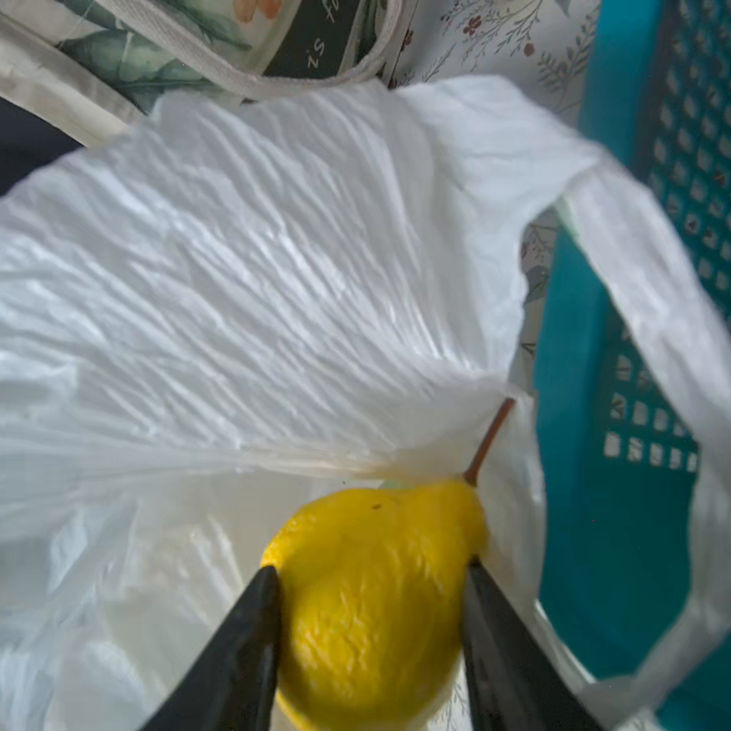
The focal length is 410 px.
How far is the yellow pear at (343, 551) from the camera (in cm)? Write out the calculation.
Real size ≈ 4.1 cm
Endpoints: (274, 537), (465, 577)
Size in the image = √((465 - 274)² + (577 - 537)²) = 195 px
Distance = focal length · real size / size in the image = 410 · 4.1 / 195 = 8.6 cm
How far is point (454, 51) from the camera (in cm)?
31.3
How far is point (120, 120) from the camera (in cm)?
25.0
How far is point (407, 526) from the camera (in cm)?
8.8
